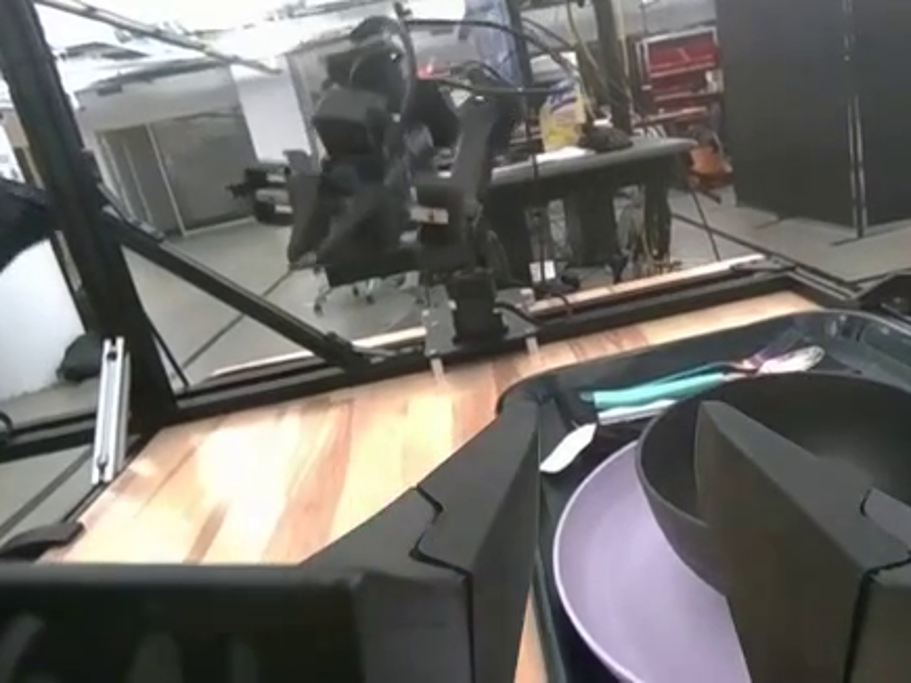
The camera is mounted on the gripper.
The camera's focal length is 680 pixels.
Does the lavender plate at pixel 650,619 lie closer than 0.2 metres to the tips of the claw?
no

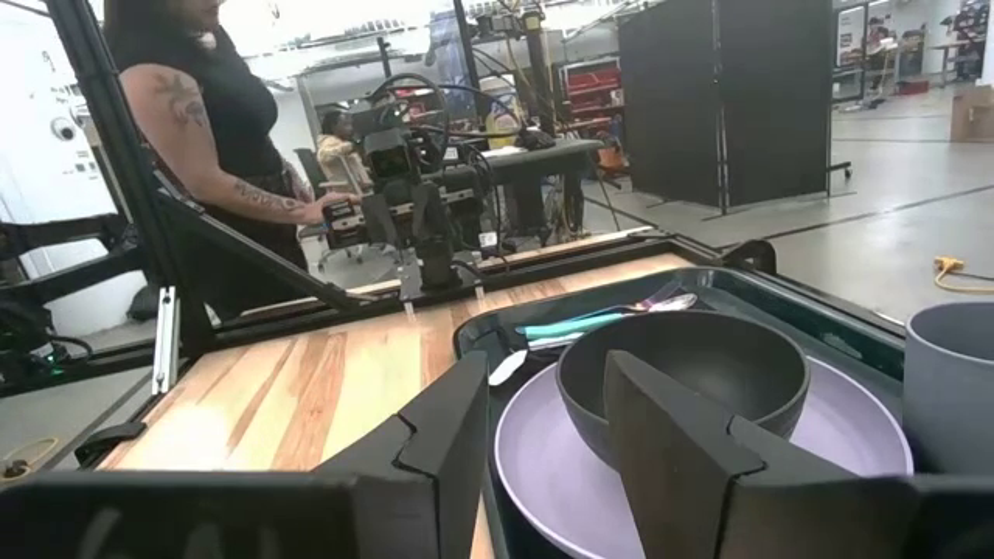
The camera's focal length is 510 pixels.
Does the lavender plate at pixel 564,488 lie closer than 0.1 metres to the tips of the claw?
no

